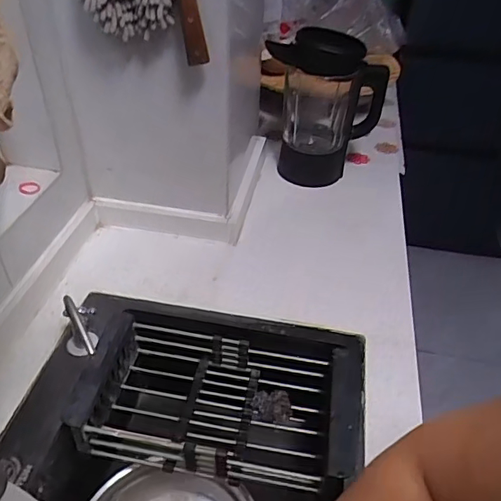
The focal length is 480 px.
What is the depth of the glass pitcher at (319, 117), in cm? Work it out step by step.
Endpoints: (319, 27), (319, 187)
Real span ≈ 30.5 cm
Span in pixels = 187 - 27 = 160 px
Distance = focal length · real span / span in pixels = 480 · 30.5 / 160 = 91.5 cm
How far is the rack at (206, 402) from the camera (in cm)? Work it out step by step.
Endpoints: (70, 393), (328, 434)
Real span ≈ 37.5 cm
Span in pixels = √((328 - 70)² + (434 - 393)²) = 261 px
Distance = focal length · real span / span in pixels = 480 · 37.5 / 261 = 69.0 cm
